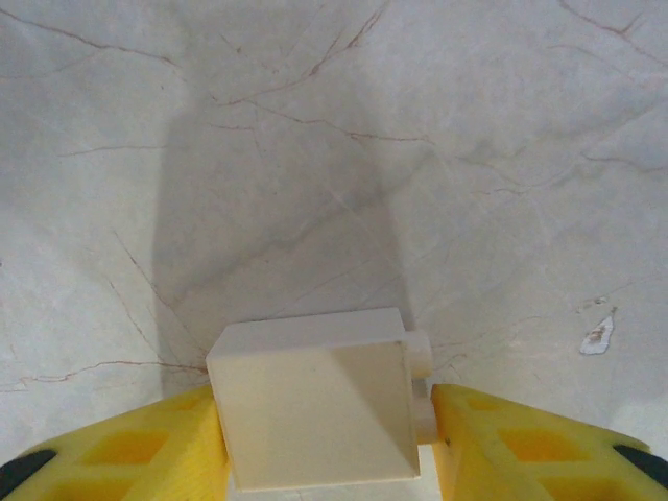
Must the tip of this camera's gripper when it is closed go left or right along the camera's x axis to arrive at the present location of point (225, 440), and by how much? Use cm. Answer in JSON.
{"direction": "left", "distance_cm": 2.1}

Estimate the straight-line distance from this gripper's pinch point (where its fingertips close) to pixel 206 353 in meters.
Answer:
0.031

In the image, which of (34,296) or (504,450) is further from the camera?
(34,296)

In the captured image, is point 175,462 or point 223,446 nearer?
point 175,462

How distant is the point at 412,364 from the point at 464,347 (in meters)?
0.018

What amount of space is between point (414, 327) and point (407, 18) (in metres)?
0.062

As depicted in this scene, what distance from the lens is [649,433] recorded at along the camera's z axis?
93mm

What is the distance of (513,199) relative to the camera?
82 millimetres

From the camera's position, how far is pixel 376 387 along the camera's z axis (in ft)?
0.249

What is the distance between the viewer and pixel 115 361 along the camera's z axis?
0.097 meters

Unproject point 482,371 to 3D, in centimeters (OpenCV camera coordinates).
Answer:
(3.5, 2.7, 9.2)

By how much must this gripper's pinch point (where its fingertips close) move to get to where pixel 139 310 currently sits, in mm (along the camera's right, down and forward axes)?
(-44, -22, 1)

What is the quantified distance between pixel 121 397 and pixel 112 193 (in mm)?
50

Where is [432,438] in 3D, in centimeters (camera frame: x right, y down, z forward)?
(2.1, 3.8, 8.3)

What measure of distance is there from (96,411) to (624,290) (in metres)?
0.125

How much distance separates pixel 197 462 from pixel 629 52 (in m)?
0.106

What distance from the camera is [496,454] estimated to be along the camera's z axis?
6.2cm

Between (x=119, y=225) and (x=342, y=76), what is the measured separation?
0.057m

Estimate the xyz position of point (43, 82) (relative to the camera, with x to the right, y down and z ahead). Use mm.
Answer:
(-58, -34, 82)

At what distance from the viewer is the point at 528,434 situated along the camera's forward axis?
0.070 meters

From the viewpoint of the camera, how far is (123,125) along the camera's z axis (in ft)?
0.274

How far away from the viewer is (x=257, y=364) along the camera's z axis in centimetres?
7.6

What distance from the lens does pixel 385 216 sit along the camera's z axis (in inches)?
3.33

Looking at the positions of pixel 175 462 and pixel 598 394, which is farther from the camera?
pixel 598 394
